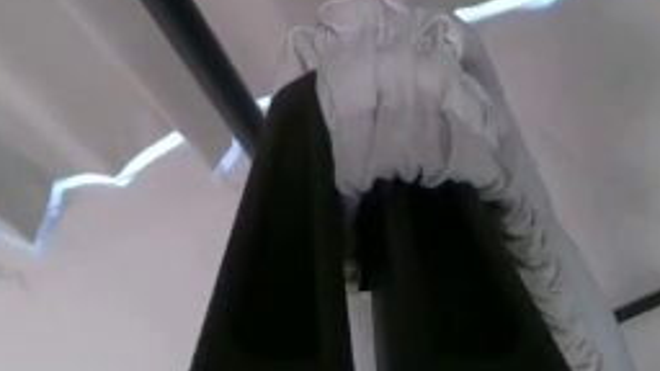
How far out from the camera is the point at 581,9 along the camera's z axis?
4.723ft

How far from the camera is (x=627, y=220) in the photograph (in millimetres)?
1252

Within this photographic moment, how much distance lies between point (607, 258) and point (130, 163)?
83.5 cm

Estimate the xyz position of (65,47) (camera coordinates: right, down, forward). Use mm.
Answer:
(-405, -210, 1239)

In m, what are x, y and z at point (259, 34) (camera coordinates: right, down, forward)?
(-0.117, -0.247, 1.354)

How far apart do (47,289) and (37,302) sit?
0.03 meters

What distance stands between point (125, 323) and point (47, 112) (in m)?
0.38

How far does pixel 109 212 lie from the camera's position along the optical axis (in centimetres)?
151.6

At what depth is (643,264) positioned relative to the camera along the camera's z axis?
121.6 centimetres

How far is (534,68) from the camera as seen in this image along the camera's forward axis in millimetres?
1413

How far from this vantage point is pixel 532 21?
1454 millimetres

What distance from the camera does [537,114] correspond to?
1.37 m

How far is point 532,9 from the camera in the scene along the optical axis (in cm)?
146.7

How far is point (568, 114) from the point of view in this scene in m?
1.36

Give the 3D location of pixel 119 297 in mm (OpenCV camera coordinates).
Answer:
(-361, 192, 1425)
